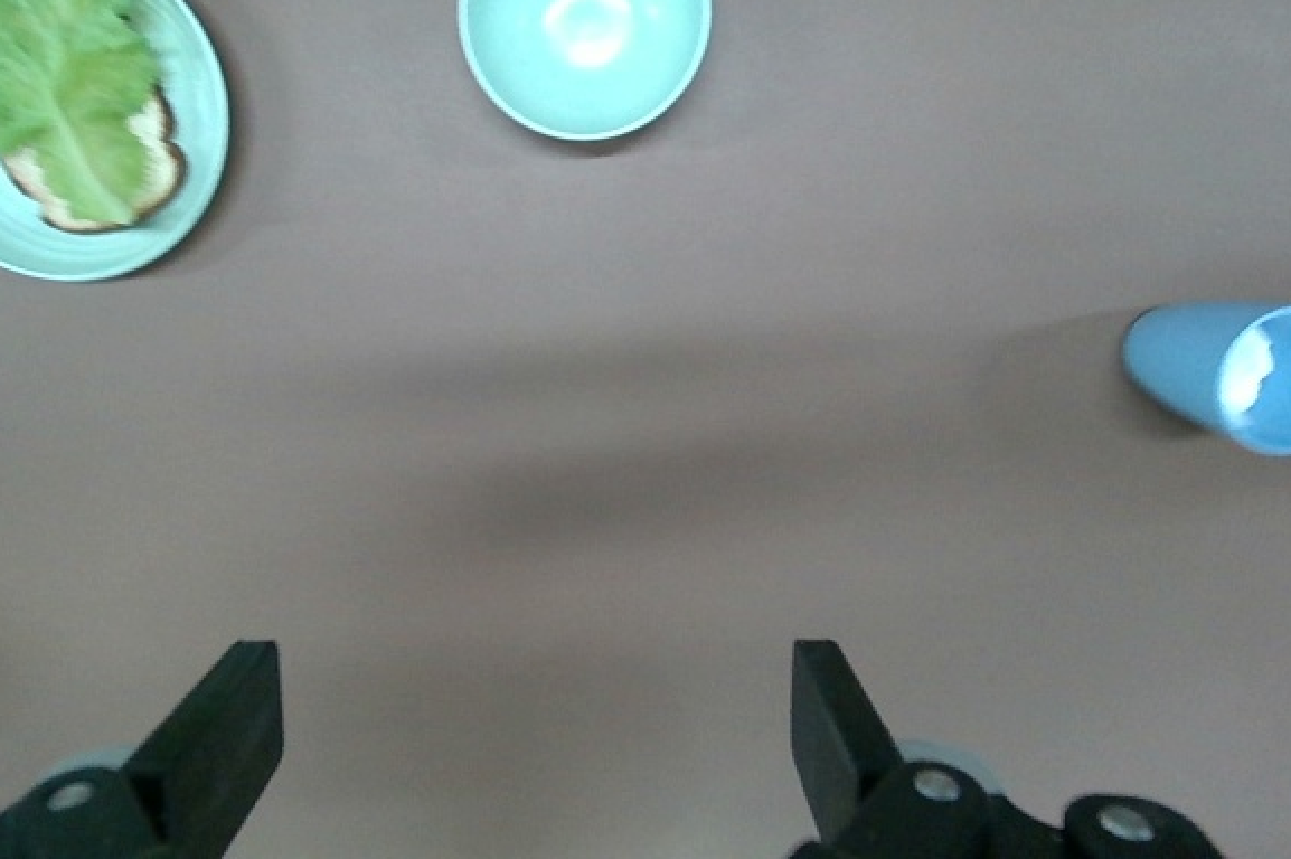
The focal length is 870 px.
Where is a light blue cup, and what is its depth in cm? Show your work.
Location: (1216, 361)
Edge pixels: (1212, 303), (1212, 430)
Size in pixels = 430 − 303 = 127 px
Real size ≈ 7.2 cm
Depth = focal length × real size ÷ size in pixels = 870 × 7.2 ÷ 127 = 49.3 cm
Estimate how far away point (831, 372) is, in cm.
55.0
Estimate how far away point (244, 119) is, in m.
0.524
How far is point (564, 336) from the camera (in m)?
0.545
